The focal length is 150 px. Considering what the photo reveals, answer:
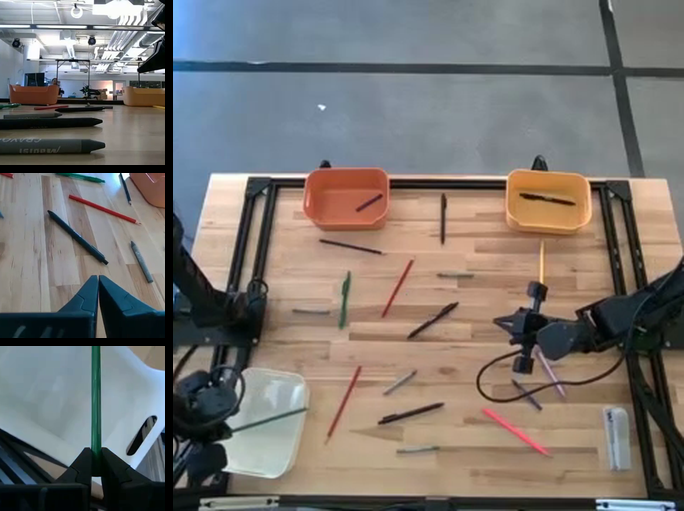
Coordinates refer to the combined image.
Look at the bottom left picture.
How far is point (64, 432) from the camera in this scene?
0.215 meters

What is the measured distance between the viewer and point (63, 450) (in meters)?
0.206

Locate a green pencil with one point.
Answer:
[95, 396]

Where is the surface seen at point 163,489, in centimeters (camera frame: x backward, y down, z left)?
(-3.5, 1.4, -1.9)

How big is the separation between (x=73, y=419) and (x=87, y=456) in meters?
0.132

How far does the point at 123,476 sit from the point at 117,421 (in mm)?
156

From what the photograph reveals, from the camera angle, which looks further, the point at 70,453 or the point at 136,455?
the point at 70,453

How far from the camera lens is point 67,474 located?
0.067m

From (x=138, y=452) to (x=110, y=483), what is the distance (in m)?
0.128

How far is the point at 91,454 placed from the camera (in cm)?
9.2

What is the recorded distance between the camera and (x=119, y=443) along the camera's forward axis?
206mm

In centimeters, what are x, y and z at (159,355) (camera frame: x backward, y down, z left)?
(-25.1, -12.5, -13.1)

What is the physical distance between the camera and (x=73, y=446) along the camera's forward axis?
0.219 metres

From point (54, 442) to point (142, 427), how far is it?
4.77 inches

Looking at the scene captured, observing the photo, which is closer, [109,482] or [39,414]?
[109,482]

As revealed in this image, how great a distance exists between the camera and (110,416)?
0.213 m

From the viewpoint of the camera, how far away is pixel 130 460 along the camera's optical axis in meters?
0.187
